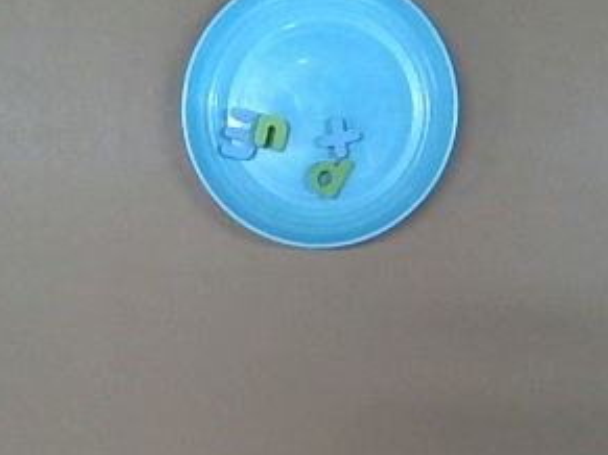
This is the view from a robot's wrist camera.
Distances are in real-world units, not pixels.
A straight line from the spot at [485, 289] to the spot at [606, 282] would be 3.6 in long.
The camera sees the spot at [218, 30] at a depth of 23.5 in.
Taking depth into account, the spot at [97, 378] and the spot at [5, 445] are 3.7 in apart.
A string stretched from the spot at [218, 30] to the spot at [166, 243] would measure 6.4 in.
The estimated depth of the spot at [485, 289] from the camera is 24.5 in.
